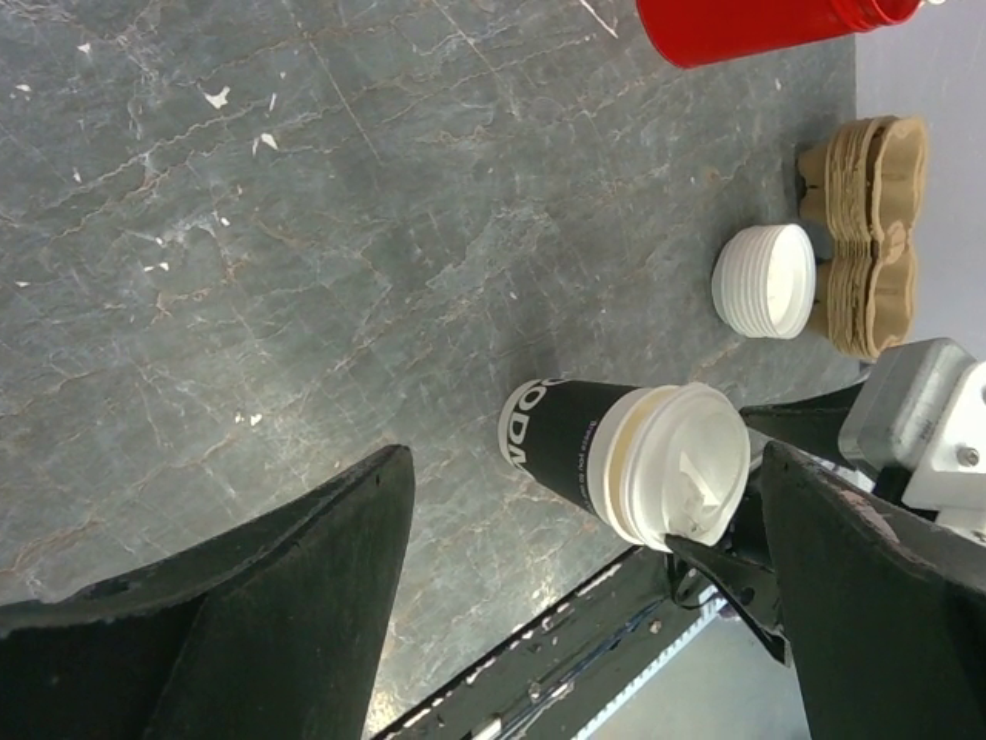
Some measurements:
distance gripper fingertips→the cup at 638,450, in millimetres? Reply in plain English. I estimate 180 mm.
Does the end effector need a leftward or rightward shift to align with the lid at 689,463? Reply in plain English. Should be right.
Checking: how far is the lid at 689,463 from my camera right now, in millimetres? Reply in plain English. Maybe 331 mm.
